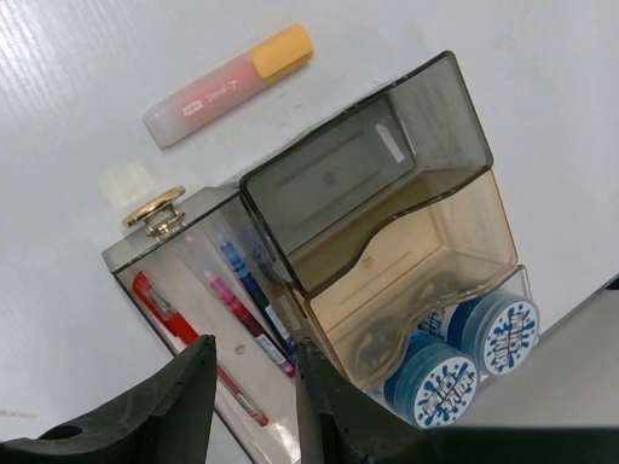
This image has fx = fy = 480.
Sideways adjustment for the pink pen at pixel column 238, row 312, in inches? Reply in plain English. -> Measured left/right from the fingertips, the pink pen at pixel column 238, row 312 sits 0.7 in left.
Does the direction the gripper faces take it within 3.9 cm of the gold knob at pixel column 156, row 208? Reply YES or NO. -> NO.
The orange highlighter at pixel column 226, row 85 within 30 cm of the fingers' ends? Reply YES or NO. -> YES.
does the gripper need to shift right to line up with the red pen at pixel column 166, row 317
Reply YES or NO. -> NO.
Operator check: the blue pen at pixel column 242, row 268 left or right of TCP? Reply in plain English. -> The lateral correction needed for the blue pen at pixel column 242, row 268 is to the left.
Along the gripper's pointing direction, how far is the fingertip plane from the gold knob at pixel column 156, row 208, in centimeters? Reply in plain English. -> The approach depth from the fingertips to the gold knob at pixel column 156, row 208 is about 11.4 cm.
